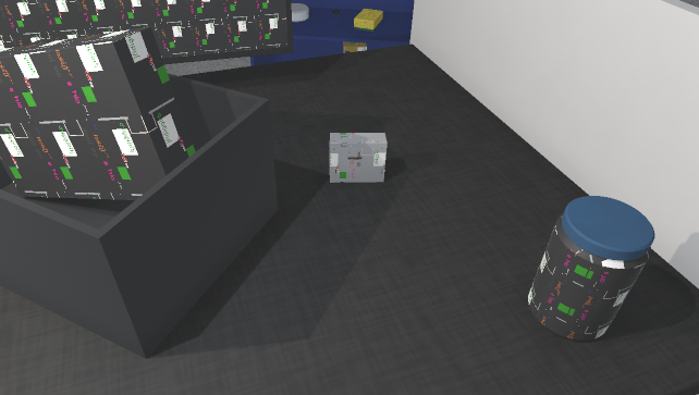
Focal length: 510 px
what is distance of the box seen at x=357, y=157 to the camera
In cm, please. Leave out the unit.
71.9

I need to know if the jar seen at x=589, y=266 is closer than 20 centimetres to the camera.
no

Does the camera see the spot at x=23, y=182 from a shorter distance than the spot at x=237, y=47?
yes

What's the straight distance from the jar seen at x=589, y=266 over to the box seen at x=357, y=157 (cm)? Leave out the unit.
34.3

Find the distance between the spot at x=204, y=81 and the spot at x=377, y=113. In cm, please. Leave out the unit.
34.1

